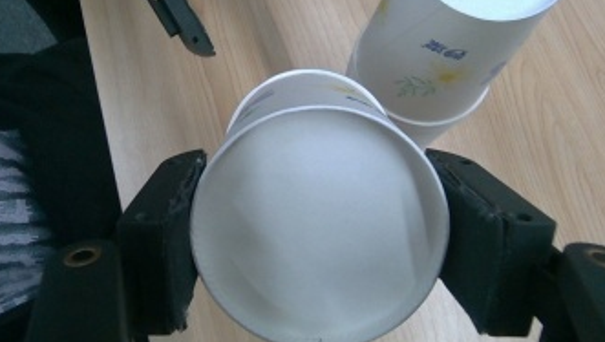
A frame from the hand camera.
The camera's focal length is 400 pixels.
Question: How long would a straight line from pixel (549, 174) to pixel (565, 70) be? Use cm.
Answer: 9 cm

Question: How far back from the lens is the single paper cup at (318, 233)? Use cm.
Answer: 8 cm

